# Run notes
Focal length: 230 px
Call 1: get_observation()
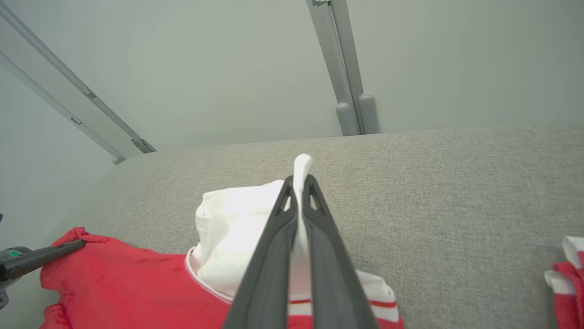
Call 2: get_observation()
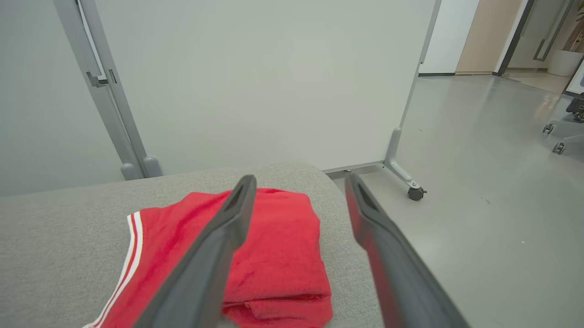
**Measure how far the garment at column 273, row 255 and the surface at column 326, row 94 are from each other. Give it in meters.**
0.644m or so.

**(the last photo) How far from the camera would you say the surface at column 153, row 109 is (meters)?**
Somewhere near 0.619m.

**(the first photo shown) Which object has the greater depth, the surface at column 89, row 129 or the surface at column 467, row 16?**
The surface at column 89, row 129 is further.

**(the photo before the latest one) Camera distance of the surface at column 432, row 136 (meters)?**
The depth is 0.259m.

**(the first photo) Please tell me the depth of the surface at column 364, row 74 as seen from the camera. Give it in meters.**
Close to 0.518m.

